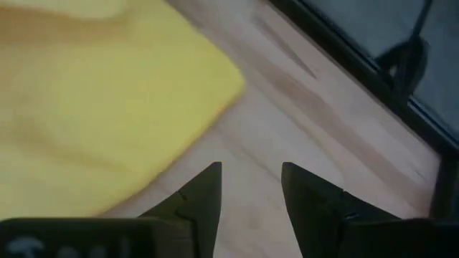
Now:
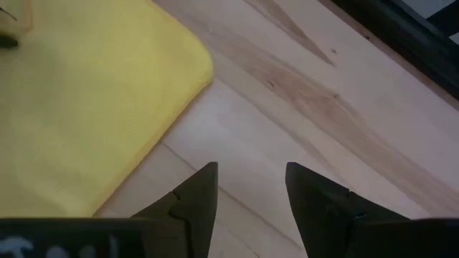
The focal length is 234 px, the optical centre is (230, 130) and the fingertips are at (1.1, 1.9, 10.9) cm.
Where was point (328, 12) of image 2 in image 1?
[311, 45]
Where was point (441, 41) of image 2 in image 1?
[381, 73]
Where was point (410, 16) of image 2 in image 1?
[362, 55]
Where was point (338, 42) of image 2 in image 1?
[319, 65]
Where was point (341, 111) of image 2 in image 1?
[324, 108]
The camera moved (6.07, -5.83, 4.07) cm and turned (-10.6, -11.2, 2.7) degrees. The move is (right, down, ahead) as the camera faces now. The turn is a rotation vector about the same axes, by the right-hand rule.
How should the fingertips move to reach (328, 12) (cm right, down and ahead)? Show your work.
Same point in image 1: (311, 45)
Lens distortion: small
Without the rotation = (311, 45) rotated by (10.6, 11.2, -2.7) degrees = (372, -26)
Disparity in x = 372 - 328 = 44 px
Pixels from centre = 372 - 230 = 142 px
Depth = (focal length * move right - pixels from centre * move ahead) / disparity = (234 * 6.07 - 142 * 4.07) / 44 = (1420.38 - 577.94) / 44 = 842.44 / 44 = 19.1 cm
Right of the camera ~ 8.0 cm
Down from the camera ~ -9.8 cm
Offset = (right, down, depth) - fingertips = (8.0, -9.8, 19.1) - (1.1, 1.9, 10.9) = (6.9, -11.7, 8.2) cm
Would closing now pinch that exact spot? no
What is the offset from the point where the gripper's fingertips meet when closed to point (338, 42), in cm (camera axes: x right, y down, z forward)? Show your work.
Same point in image 1: (319, 65)
Lens distortion: small
Without the rotation = (319, 65) rotated by (10.6, 11.2, -2.7) degrees = (382, -1)
Disparity in x = 382 - 338 = 44 px
Pixels from centre = 382 - 230 = 152 px
Depth = (focal length * move right - pixels from centre * move ahead) / disparity = (234 * 6.07 - 152 * 4.07) / 44 = (1420.38 - 618.64) / 44 = 801.74 / 44 = 18.2 cm
Right of the camera = (x - centre x) * depth / focal length = (338 - 230) * 18.2 / 234 = 8.4 cm
Down from the camera = (y - centre y) * depth / focal length = (42 - 130) * 18.2 / 234 = -6.8 cm
Offset = (right, down, depth) - fingertips = (8.4, -6.8, 18.2) - (1.1, 1.9, 10.9) = (7.3, -8.7, 7.3) cm
Would closing now pinch that exact spot? no
